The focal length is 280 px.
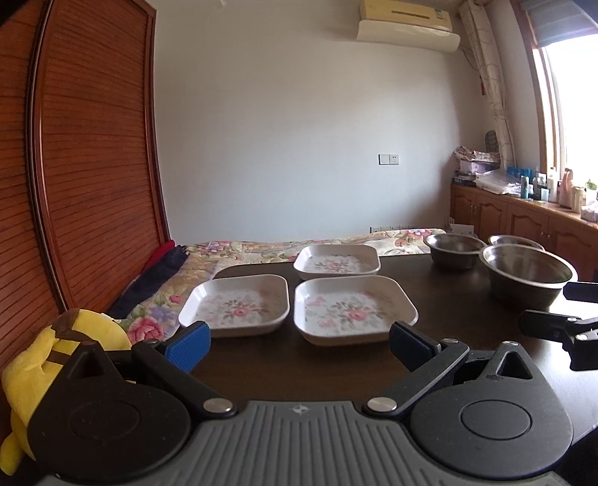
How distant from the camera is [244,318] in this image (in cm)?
36.1

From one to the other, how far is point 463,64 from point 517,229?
161.3 centimetres

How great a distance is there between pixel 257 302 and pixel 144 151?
3.494 feet

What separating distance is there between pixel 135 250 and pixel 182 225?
4.215 feet

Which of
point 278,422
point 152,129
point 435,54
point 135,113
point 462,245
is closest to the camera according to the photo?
point 278,422

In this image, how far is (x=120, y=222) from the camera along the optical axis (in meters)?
0.885

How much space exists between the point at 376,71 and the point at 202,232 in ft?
6.410

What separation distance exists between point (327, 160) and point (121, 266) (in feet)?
5.443

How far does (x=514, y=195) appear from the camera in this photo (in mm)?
1397

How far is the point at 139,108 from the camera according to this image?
0.949m

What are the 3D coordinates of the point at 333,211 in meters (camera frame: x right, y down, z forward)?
(0.237, -0.392, 2.191)

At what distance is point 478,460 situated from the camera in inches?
1.46

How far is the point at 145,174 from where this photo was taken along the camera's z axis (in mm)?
1061

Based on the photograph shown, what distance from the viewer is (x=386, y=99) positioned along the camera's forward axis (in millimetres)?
1886

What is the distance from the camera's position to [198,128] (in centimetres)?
192.8

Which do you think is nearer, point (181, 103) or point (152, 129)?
point (152, 129)

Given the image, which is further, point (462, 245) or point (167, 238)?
point (167, 238)

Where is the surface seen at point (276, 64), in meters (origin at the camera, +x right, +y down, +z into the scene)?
(-0.206, -1.528, 1.779)

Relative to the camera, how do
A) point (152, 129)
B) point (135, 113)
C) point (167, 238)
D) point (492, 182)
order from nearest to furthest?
point (135, 113) < point (152, 129) < point (167, 238) < point (492, 182)

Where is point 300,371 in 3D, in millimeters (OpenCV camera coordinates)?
(-3, 109, 264)

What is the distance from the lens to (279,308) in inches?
14.87

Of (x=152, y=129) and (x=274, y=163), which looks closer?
(x=152, y=129)

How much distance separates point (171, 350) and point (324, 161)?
2.127 metres
